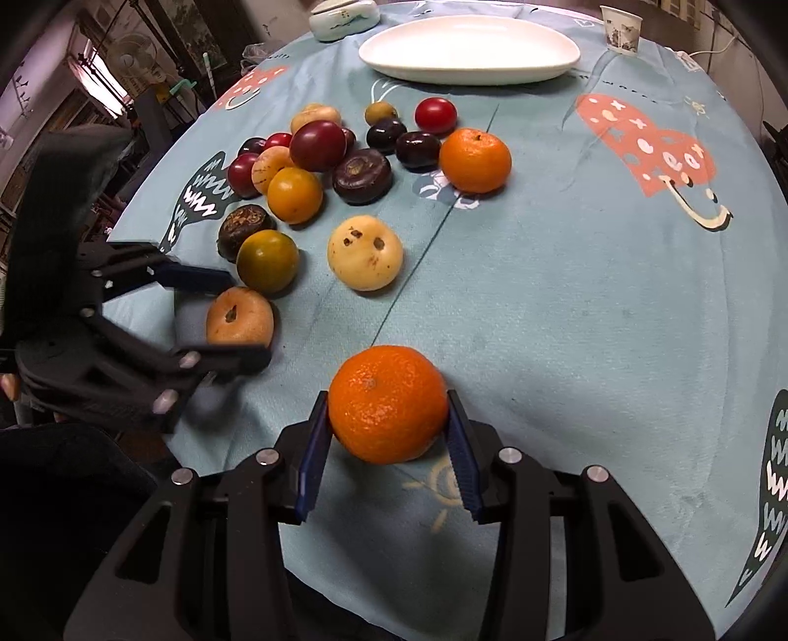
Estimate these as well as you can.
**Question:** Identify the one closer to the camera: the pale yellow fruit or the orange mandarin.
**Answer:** The orange mandarin.

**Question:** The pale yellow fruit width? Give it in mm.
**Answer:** Approximately 38 millimetres.

